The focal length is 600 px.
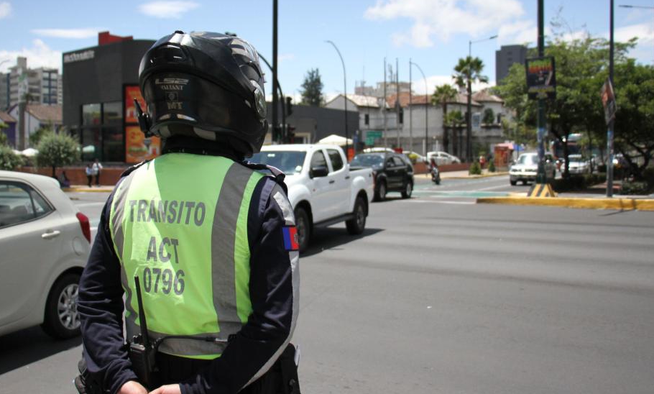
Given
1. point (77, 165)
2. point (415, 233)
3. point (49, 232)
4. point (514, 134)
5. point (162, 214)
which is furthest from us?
point (77, 165)

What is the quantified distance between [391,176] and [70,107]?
3021cm

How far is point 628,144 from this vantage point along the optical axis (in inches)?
981

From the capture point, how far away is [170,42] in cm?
197

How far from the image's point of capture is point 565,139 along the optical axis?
25115mm

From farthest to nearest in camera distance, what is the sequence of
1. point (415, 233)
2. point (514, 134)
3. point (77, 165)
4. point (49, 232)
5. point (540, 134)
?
1. point (77, 165)
2. point (514, 134)
3. point (540, 134)
4. point (415, 233)
5. point (49, 232)

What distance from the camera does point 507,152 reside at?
59.4 m

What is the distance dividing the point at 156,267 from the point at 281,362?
486 mm

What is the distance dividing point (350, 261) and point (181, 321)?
25.3 feet

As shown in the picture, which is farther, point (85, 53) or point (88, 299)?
point (85, 53)

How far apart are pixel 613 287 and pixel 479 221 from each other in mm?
7009

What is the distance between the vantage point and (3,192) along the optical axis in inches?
205

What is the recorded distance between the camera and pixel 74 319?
562 centimetres

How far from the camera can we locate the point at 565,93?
23.0 m

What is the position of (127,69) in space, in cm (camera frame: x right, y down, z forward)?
(-1285, -821, 3851)

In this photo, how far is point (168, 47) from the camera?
196 cm

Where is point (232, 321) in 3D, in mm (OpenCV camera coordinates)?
(-285, 376, 1821)

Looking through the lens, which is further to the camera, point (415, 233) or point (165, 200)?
point (415, 233)

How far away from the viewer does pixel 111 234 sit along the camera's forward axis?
6.59 ft

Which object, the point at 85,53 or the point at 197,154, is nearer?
the point at 197,154

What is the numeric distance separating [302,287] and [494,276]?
2637mm

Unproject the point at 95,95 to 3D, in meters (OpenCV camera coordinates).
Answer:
(-15.75, -6.86, 40.62)

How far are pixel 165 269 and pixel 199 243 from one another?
138 mm
